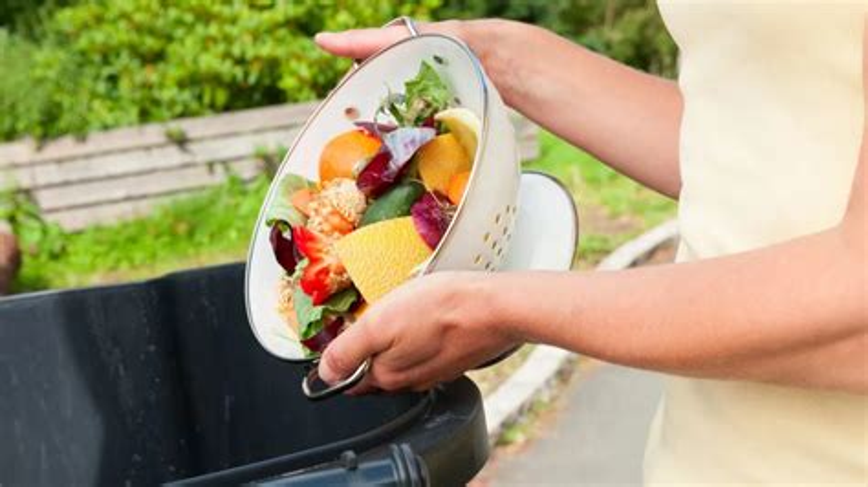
Am I right that the yellow fruit slice at <381, 255> is wider than 0.03 m? (Y/N) Y
